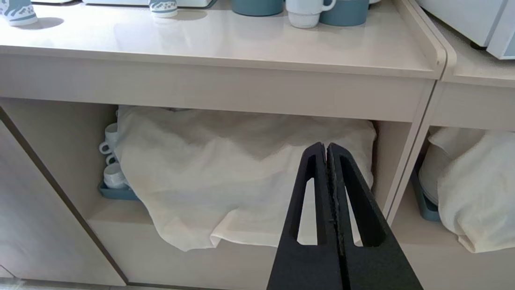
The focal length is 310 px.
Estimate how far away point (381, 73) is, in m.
0.50
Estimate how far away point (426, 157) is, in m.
0.92
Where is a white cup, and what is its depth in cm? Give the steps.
Location: (115, 181)
Endpoints: (108, 165), (119, 188)
Apparent size = √((119 - 108)² + (188 - 165)²) = 25 px
True size ≈ 7.3 cm
Depth = focal length × true size / apparent size = 310 × 7.3 / 25 = 90.5 cm
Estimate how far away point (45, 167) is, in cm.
70.7
